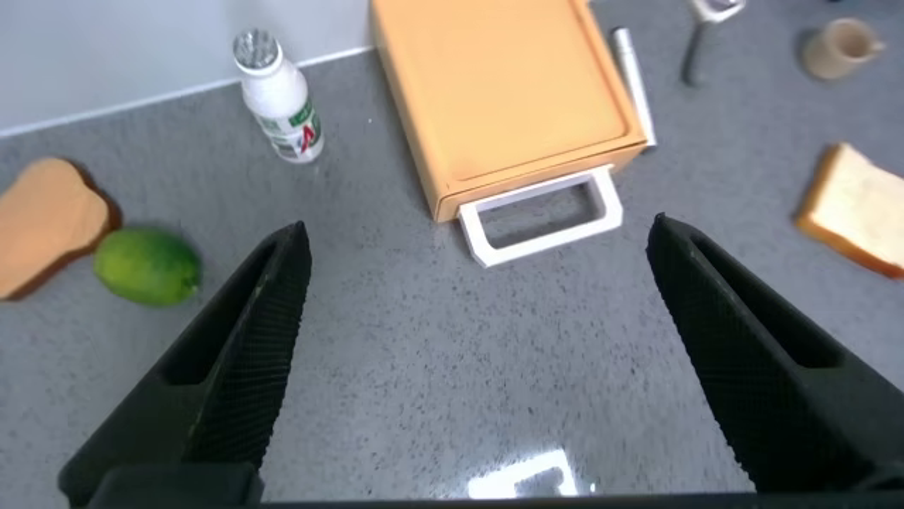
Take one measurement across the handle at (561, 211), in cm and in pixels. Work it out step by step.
True size ≈ 14.6 cm
Edge pixels: (466, 238), (616, 196)
Size in pixels = √((616 − 466)² + (238 − 196)²) = 156 px
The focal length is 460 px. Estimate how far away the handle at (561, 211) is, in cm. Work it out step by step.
Depth = focal length × true size / size in pixels = 460 × 14.6 / 156 = 43.1 cm
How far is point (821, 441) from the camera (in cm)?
6.4
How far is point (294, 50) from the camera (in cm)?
45.4
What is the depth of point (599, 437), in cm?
41.6
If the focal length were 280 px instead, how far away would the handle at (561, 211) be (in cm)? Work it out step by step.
Depth = focal length × true size / size in pixels = 280 × 14.6 / 156 = 26.2 cm
